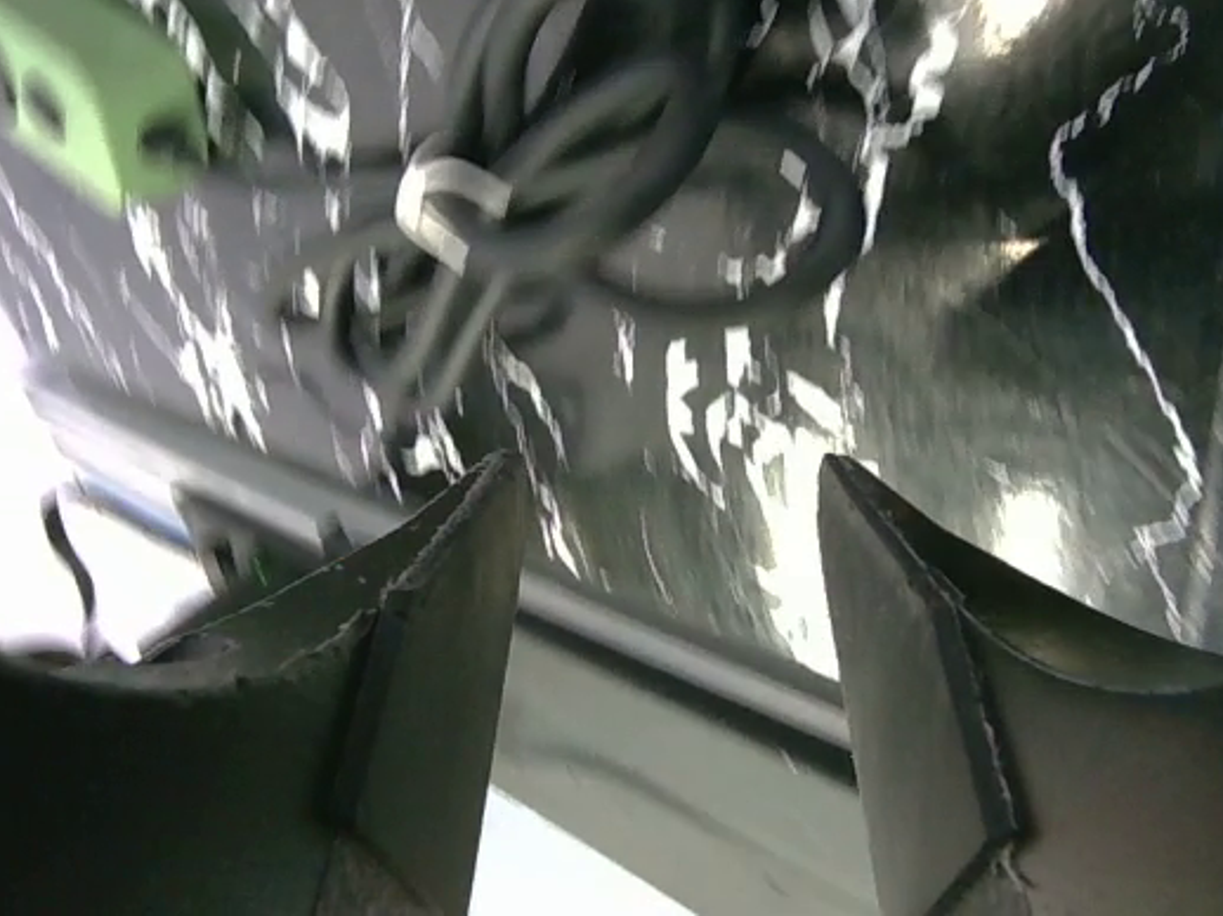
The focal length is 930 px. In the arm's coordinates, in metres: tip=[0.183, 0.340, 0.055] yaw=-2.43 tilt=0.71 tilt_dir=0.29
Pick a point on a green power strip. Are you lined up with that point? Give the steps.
Green power strip: at (53, 67)
Going straight down, the gripper lands at: (804, 365)
Offset right in the image ≈ -0.211 m
Offset up in the image ≈ 0.029 m
Image right, in the arm's axes = (cos(yaw), sin(yaw)) = (cos(-2.43), sin(-2.43)) = (-0.757, -0.653)
Image up, in the arm's axes = (-sin(yaw), cos(yaw)) = (0.653, -0.757)
Move = offset right × image right + offset up × image up = -0.211 × (-0.757, -0.653) + 0.029 × (0.653, -0.757) = (0.179, 0.116) m
Goal = tip + move = (0.183, 0.340) + (0.179, 0.116) = (0.362, 0.456) m
Distance to move = √(0.179² + 0.116²) = 0.213 m
Lined up (within 0.02 m)? 0.213 ≥ 0.02, so no
